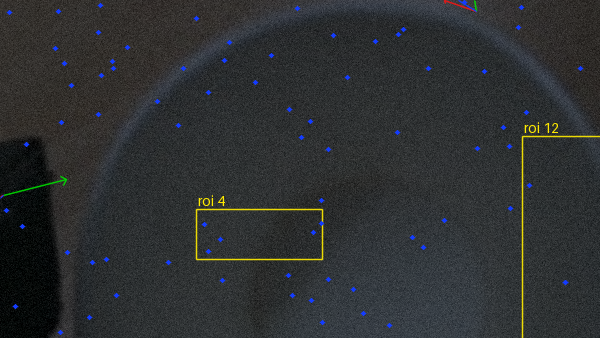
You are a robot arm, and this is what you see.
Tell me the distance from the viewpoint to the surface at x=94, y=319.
3.4 inches
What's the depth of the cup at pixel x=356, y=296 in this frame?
6.5 inches
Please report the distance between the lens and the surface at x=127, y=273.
3.7 inches
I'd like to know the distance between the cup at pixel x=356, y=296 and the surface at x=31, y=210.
3.6 inches
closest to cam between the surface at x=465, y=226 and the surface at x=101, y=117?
the surface at x=465, y=226
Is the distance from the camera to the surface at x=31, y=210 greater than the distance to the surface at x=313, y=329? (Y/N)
N
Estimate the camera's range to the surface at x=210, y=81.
4.2 inches
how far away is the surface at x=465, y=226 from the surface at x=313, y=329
1.6 inches
